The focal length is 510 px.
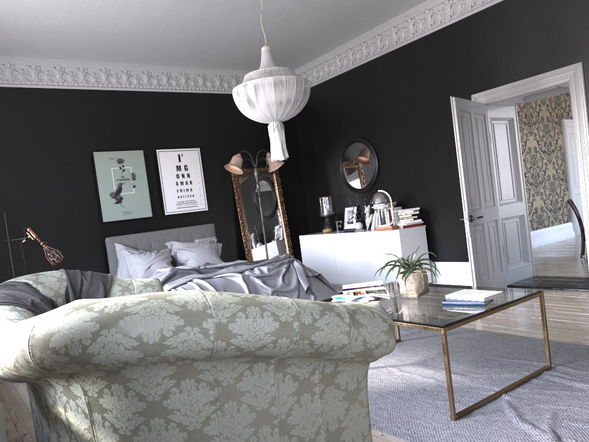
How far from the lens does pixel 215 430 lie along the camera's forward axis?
1738mm

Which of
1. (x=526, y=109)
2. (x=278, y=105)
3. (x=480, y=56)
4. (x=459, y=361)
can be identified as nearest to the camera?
(x=459, y=361)

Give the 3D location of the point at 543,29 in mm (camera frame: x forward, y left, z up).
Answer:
(5806, -2832, 2293)

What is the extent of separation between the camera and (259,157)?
366 inches

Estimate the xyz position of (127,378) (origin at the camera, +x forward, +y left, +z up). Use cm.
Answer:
(165, 54, -48)

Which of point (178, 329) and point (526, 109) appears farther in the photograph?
point (526, 109)

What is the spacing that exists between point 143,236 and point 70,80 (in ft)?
8.16

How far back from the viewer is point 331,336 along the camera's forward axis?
1.74 m

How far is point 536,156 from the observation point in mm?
10339

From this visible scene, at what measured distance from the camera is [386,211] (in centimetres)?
771

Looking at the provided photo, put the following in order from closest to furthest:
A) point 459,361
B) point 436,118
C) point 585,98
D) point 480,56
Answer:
point 459,361 → point 585,98 → point 480,56 → point 436,118

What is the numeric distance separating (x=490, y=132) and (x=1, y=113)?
6.54 meters

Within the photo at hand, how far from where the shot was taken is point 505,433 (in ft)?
9.00

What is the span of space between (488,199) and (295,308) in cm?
529

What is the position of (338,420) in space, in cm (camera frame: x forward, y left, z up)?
(201, -17, -75)

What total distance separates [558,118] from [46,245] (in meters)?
10.2

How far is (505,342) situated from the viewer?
14.1 ft

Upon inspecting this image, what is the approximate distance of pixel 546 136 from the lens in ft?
34.7

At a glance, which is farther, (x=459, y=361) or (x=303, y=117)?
(x=303, y=117)

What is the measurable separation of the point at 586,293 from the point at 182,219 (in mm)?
5840

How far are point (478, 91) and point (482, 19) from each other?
2.84ft

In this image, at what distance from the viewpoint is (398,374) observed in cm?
386

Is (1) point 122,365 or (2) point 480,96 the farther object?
(2) point 480,96
